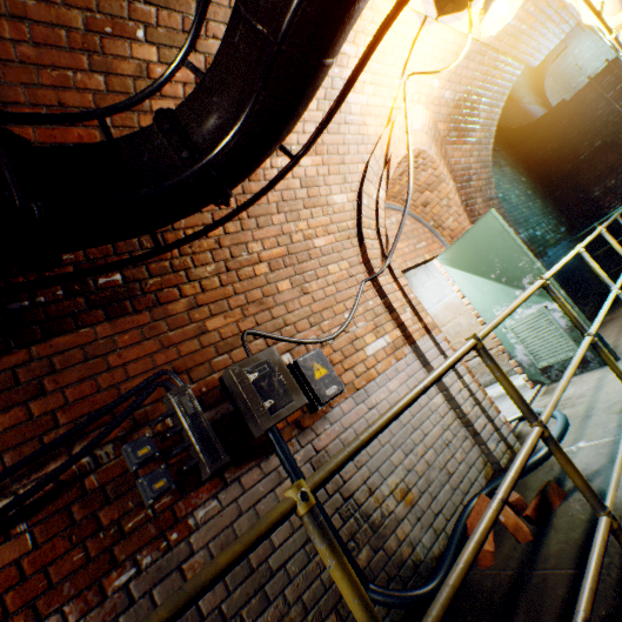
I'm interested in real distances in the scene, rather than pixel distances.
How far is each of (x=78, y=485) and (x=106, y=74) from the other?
221cm

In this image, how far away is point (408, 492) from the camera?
2.95m

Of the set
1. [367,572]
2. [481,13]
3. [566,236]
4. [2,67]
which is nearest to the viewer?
[2,67]

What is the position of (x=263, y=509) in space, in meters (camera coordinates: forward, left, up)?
(2.40, 0.28, -1.21)

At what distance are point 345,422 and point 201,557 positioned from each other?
1279 millimetres

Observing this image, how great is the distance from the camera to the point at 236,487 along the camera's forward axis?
238cm

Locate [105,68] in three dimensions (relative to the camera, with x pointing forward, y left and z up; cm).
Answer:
(208, 114, 136)

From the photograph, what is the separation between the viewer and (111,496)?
6.77ft

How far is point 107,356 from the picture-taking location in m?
2.28

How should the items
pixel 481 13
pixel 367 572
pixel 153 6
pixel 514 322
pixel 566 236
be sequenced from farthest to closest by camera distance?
pixel 566 236 → pixel 514 322 → pixel 481 13 → pixel 367 572 → pixel 153 6

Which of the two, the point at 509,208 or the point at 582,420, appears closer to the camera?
the point at 582,420

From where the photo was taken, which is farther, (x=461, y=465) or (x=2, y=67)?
(x=461, y=465)

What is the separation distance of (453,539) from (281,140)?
9.36ft

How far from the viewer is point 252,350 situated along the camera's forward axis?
2823mm

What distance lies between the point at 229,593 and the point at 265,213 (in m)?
2.52

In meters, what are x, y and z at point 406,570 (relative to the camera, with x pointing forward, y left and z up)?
(2.65, -0.66, -1.76)

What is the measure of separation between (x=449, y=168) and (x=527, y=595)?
4.69 m

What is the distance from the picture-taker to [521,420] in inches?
161

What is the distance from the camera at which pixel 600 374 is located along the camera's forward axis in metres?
3.89

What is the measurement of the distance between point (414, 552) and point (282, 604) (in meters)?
1.04

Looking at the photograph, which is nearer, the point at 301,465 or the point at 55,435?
the point at 55,435

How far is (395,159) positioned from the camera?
4.07m

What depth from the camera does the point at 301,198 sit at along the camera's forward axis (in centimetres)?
336
